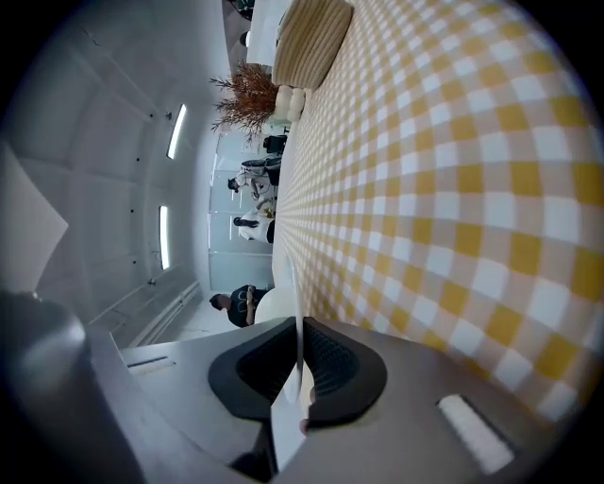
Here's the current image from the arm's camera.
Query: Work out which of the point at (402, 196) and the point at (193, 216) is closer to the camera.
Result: point at (402, 196)
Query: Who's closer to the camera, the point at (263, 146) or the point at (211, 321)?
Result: point at (211, 321)
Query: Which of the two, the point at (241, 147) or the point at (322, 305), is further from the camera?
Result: point at (241, 147)
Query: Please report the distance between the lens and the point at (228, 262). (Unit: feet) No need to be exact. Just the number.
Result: 12
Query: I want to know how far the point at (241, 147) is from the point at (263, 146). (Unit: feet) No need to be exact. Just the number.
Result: 2
